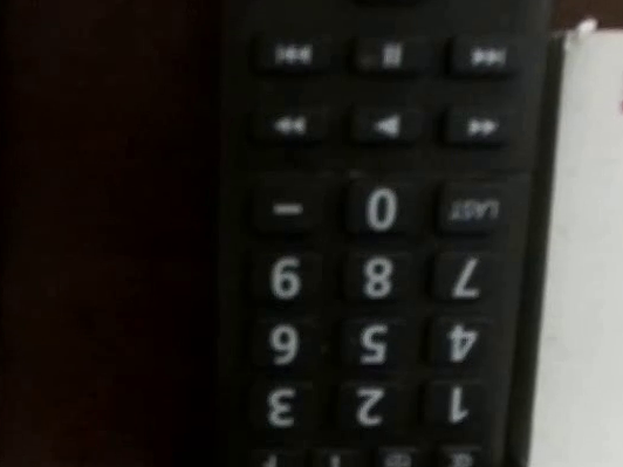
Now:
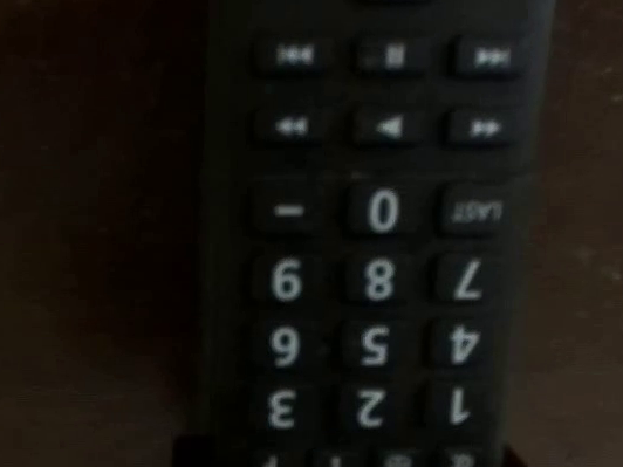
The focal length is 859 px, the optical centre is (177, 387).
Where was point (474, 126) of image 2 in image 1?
moved
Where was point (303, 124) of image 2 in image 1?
moved
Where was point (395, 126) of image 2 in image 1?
moved
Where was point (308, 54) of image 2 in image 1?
moved
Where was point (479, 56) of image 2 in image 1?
moved
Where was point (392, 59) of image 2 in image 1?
moved
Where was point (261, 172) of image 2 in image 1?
moved
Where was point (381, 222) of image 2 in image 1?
moved
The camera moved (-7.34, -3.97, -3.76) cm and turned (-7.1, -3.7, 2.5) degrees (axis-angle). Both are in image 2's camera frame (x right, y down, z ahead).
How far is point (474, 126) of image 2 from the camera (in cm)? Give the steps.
Match in image 1: it moved, so can't triangulate
Depth ≈ 13.1 cm
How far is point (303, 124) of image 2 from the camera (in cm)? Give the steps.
Match in image 1: it moved, so can't triangulate
Depth ≈ 13.0 cm
